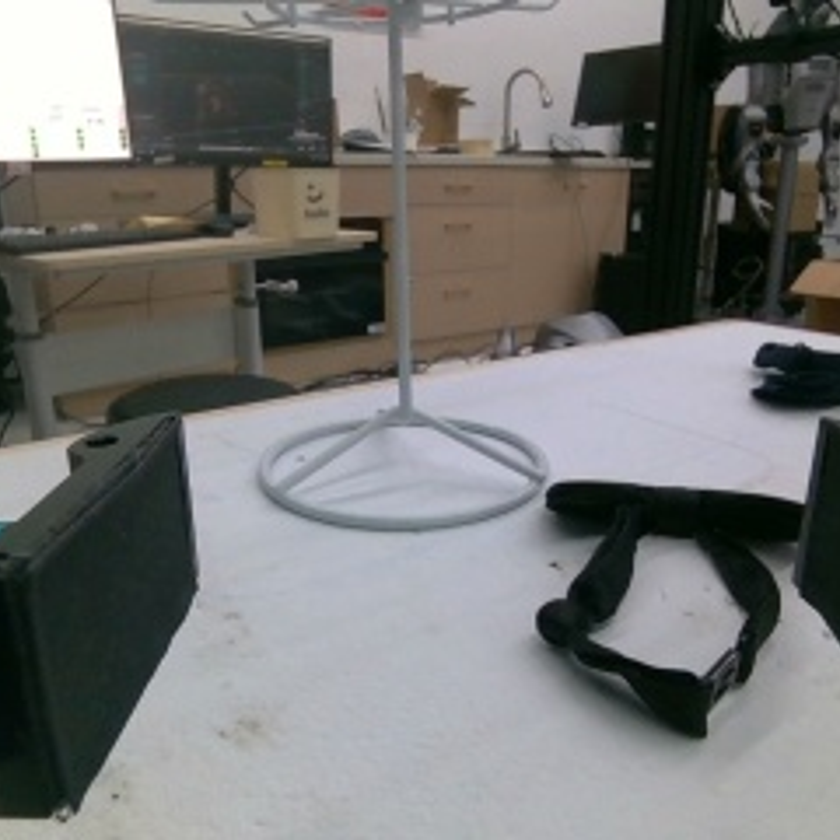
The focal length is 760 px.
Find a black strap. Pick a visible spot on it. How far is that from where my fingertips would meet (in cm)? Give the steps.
Where the fingertips would meet: pixel (485, 469), depth ≈ 11.4 cm
Black strap: pixel (705, 516), depth ≈ 28.9 cm
Forward = object depth − fingertip depth = 28.9 − 11.4 = 17.5 cm
Right of the fingertips ≈ 9.9 cm
Down from the fingertips ≈ 3.0 cm
Distance = √(forward² + right² + down²) = √(17.5² + 9.9² + 3.0²) = 20.3 cm
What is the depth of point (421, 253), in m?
3.040
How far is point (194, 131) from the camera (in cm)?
182.2
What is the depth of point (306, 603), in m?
0.254
